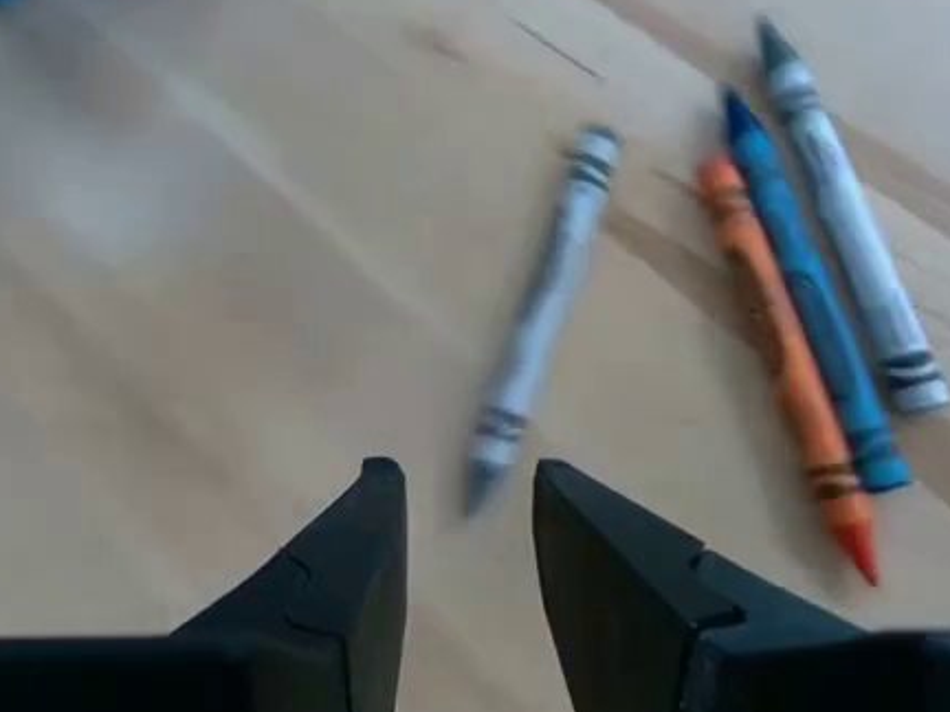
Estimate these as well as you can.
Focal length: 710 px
If the goal is to move the gripper away from the orange crayon located at (x=777, y=330), is the correct sideways direction left or right? left
Sideways direction to move the gripper away from the grey-white crayon located at (x=898, y=346)? left
Will the fingertips go beyond the orange crayon located at (x=777, y=330) if the gripper is pushed forward 1.9 centimetres? Reply YES or NO. NO.
